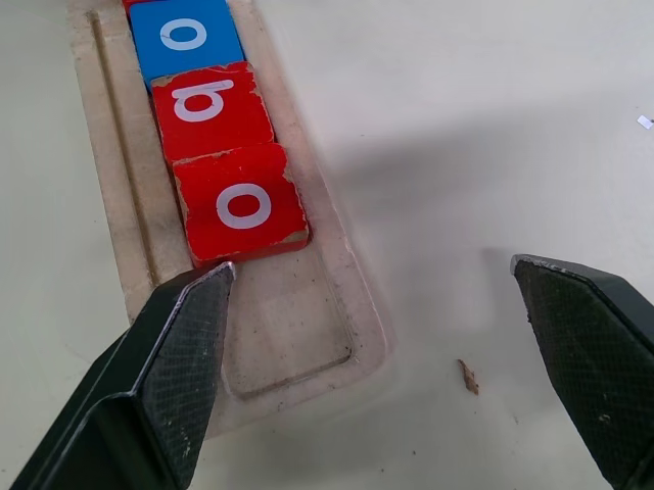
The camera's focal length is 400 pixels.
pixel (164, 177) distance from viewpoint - 118 millimeters.
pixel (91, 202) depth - 116 millimeters.
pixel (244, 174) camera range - 112 millimeters.
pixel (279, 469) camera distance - 98 millimeters.
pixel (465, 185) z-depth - 133 millimeters.
